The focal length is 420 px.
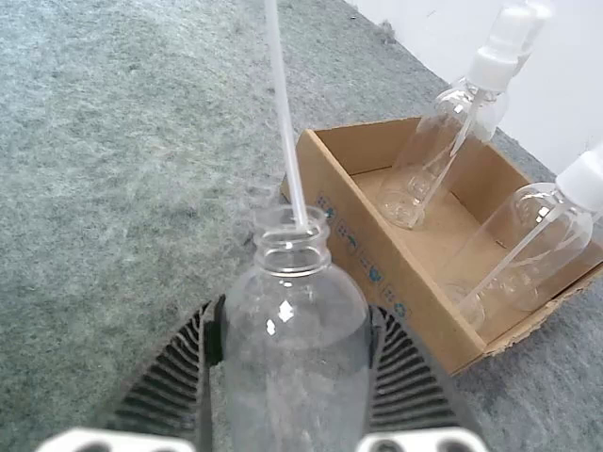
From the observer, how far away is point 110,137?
9.75 inches

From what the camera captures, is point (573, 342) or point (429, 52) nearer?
point (573, 342)

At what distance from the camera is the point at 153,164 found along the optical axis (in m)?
0.245

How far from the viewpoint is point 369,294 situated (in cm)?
23.9

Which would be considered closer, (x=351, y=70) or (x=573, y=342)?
(x=573, y=342)

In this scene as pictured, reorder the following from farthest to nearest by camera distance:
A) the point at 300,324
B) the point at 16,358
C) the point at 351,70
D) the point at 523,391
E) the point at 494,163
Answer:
the point at 351,70, the point at 494,163, the point at 523,391, the point at 16,358, the point at 300,324

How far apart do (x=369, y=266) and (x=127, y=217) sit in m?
0.130

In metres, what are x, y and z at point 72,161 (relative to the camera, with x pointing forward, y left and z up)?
(0.230, 0.128, 0.035)

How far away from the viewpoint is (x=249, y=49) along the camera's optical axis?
0.350 meters

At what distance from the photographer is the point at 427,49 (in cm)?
55.6

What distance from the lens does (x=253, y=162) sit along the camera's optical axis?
0.270 m

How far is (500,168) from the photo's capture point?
1.078 feet

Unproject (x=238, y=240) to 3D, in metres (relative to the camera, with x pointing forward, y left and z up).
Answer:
(0.232, 0.039, -0.008)

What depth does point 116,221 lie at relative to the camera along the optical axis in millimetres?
217

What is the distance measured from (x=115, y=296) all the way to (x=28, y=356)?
40mm

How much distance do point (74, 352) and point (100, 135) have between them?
5.07 inches

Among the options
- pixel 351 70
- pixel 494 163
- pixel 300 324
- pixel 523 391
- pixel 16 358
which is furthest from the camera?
pixel 351 70

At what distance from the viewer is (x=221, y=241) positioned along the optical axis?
0.228 meters

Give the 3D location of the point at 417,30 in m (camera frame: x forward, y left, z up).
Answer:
(0.559, -0.142, 0.257)

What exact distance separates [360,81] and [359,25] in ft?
0.433

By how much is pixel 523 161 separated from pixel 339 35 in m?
0.262

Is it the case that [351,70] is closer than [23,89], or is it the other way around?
[23,89]

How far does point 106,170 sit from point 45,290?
0.245ft
